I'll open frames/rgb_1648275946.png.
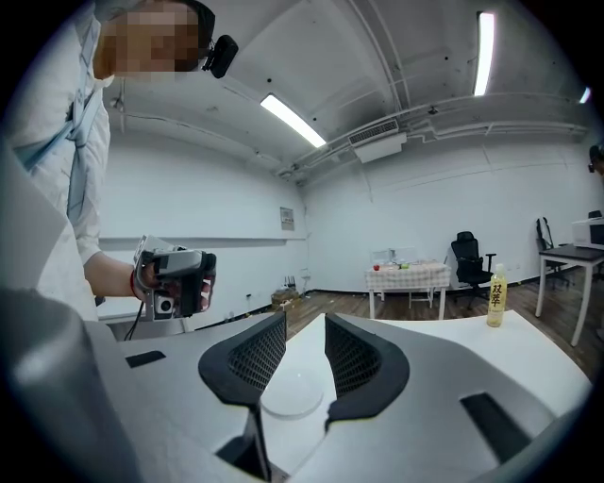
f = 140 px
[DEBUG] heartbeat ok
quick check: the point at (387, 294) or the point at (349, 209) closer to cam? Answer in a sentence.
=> Of the point at (387, 294) and the point at (349, 209), the lower depth value goes to the point at (387, 294).
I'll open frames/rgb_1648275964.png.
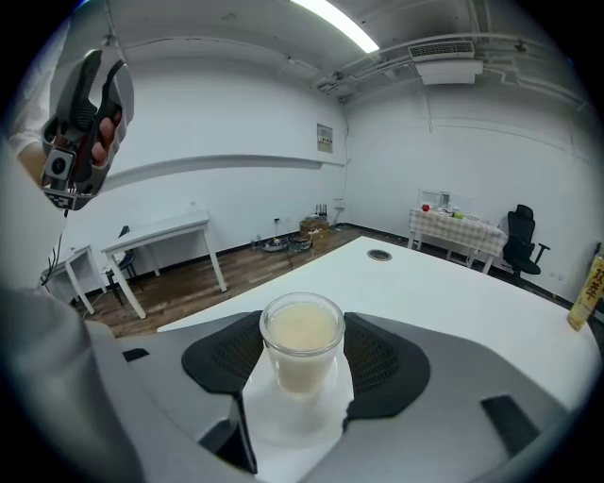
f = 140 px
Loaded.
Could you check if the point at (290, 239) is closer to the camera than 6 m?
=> yep
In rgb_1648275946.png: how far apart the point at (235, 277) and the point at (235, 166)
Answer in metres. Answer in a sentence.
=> Measured in 3D, the distance from the point at (235, 277) to the point at (235, 166) is 2.08 m.
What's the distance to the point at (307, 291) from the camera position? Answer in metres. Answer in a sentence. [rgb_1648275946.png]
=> In camera coordinates, the point at (307, 291) has a depth of 3.65 m.
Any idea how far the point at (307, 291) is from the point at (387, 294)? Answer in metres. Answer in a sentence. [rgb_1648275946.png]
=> The real-world distance between the point at (307, 291) and the point at (387, 294) is approximately 1.95 m.
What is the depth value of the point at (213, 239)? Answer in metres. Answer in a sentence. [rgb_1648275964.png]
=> The distance between the lens and the point at (213, 239) is 1.95 m.
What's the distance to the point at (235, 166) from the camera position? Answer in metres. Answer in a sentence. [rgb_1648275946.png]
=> The distance from the camera to the point at (235, 166) is 2.39 m.
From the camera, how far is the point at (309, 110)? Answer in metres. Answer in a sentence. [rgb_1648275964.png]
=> From where the picture was taken, the point at (309, 110) is about 2.04 m away.
